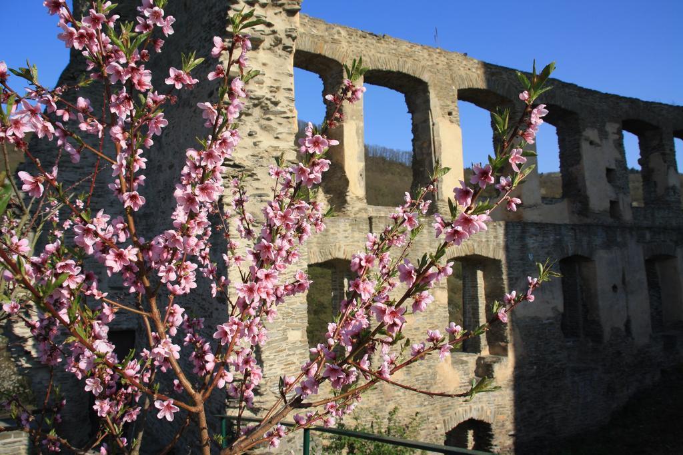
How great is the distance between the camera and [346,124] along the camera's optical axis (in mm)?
10203

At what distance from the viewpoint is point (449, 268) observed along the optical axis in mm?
2449

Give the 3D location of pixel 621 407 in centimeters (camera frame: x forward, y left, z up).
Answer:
(1224, -692, -445)

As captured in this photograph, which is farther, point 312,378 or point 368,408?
point 368,408

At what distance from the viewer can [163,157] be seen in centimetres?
655

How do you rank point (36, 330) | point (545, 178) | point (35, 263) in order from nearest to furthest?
point (35, 263) → point (36, 330) → point (545, 178)

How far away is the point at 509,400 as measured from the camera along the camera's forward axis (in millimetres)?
10352

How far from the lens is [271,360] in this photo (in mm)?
5000

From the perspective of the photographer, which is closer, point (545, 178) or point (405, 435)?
point (405, 435)

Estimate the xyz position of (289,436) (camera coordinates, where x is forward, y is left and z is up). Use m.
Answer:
(4.89, 0.52, -2.06)

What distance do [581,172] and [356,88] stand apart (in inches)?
515

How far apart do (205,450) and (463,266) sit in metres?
9.35

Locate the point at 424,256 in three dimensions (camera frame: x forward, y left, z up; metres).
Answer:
(2.35, -0.39, -0.14)

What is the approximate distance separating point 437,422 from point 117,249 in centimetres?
843

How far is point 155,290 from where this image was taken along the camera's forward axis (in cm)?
261

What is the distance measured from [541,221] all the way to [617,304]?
2.83m

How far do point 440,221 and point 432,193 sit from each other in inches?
350

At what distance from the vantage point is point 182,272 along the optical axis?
270 cm

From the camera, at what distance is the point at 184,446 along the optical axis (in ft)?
19.2

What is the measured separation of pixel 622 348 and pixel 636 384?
107cm

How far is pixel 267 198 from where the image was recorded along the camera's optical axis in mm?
5223

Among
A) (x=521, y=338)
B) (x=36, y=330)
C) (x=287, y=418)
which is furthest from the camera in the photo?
(x=521, y=338)

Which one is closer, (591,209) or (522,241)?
(522,241)
